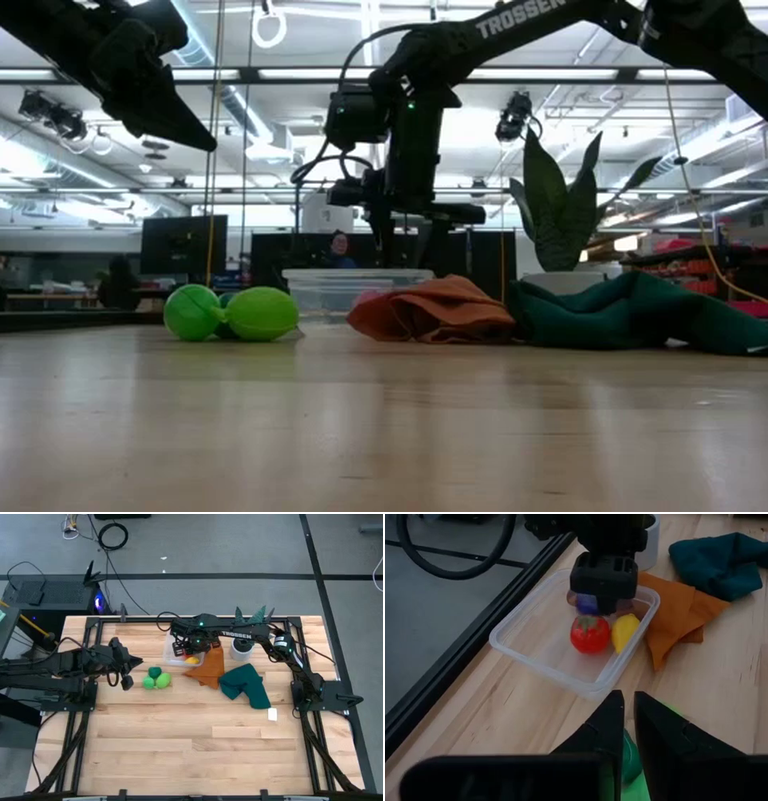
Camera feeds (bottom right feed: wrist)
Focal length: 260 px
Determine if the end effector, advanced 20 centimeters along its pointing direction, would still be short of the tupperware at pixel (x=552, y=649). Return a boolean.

True

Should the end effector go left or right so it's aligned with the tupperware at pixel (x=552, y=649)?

Left.

